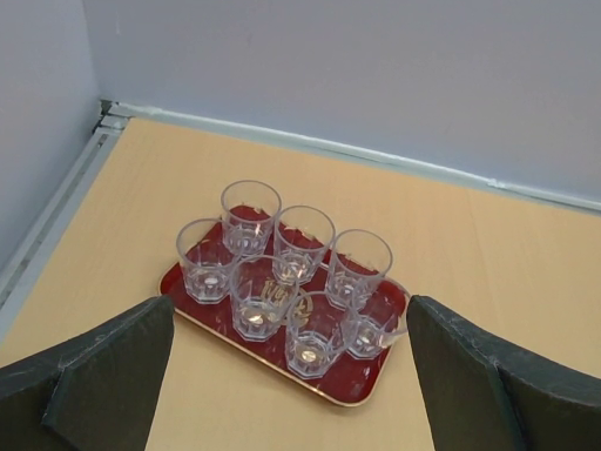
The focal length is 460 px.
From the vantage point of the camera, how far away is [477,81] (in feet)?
2.03

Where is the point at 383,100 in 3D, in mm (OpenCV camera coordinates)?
(116, -174, 653)

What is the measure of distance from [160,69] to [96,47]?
0.280 feet

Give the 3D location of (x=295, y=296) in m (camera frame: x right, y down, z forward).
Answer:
(-0.006, 0.077, 0.490)

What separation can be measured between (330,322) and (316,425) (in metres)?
0.11

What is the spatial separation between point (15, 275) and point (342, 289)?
0.35m

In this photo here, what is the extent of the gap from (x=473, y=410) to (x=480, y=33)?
0.58 m

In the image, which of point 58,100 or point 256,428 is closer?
point 256,428

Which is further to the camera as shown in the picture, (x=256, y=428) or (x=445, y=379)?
(x=256, y=428)

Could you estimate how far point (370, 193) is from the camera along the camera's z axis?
0.64 meters

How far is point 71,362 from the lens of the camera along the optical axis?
90mm

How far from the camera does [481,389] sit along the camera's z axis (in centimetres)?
8.8

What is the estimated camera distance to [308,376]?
1.420 ft

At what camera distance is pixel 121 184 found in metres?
0.57

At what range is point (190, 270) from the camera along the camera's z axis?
46.2cm

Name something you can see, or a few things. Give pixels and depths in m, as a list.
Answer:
- metal rail (35, 254): 0.501 m

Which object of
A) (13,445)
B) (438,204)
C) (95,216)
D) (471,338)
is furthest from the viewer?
(438,204)

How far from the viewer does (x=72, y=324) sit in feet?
1.42
